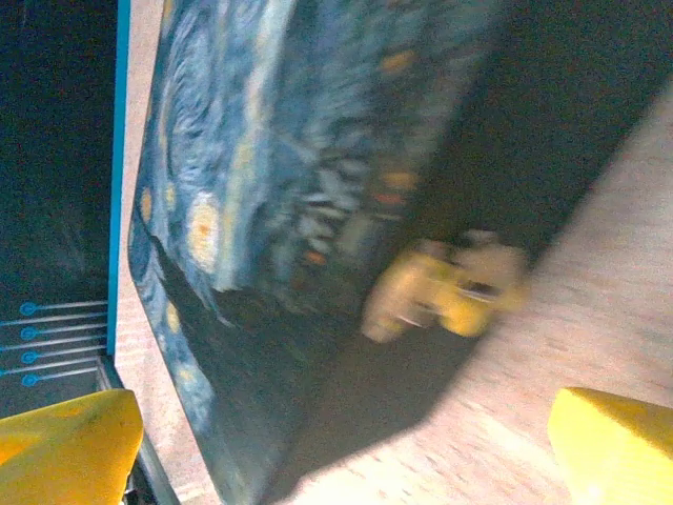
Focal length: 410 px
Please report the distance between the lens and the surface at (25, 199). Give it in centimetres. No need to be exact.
52 cm
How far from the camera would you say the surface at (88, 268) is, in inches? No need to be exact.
23 in
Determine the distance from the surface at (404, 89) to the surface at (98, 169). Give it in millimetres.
610 mm
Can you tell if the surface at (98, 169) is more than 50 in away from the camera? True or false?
false
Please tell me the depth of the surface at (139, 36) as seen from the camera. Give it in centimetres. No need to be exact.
42 cm
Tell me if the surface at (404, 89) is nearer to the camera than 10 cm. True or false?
true
